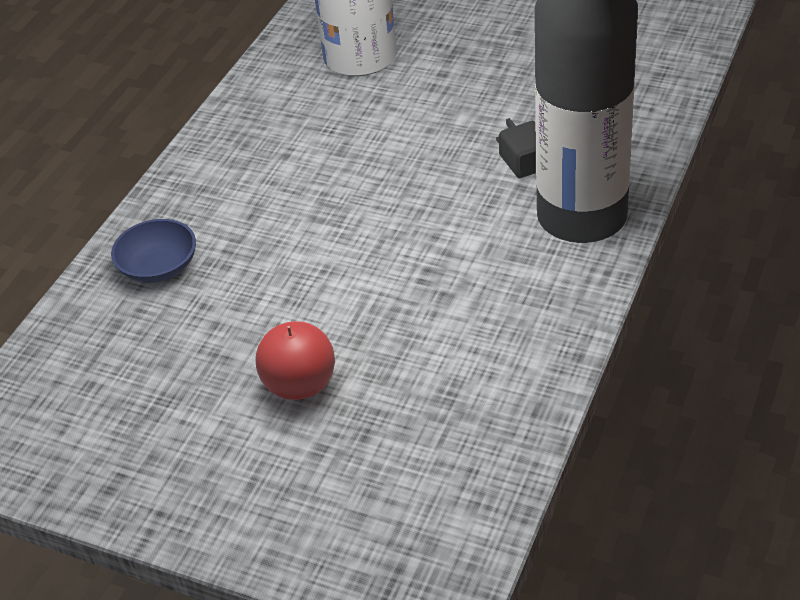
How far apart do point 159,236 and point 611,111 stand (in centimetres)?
45.7

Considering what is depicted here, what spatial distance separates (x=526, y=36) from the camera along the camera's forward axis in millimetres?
1535

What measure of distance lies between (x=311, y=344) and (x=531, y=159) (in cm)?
34.2

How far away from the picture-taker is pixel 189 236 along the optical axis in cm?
130.6

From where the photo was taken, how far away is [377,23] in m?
1.460

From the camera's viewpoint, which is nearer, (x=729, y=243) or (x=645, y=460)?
(x=645, y=460)

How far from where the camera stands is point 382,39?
1.478 meters

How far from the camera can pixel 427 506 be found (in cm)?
108.0

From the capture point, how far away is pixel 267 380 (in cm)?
114.1

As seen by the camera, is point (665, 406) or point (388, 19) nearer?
point (388, 19)

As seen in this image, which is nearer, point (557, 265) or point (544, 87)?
point (544, 87)

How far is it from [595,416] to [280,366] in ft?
3.025

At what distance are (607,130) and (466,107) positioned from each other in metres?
0.286

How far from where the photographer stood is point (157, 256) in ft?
4.307

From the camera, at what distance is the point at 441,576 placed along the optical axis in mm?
1032

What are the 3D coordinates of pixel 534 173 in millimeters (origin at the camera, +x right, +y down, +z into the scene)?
(136, -127, 1358)

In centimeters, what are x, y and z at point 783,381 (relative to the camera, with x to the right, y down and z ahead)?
(56.3, 12.0, 197.8)
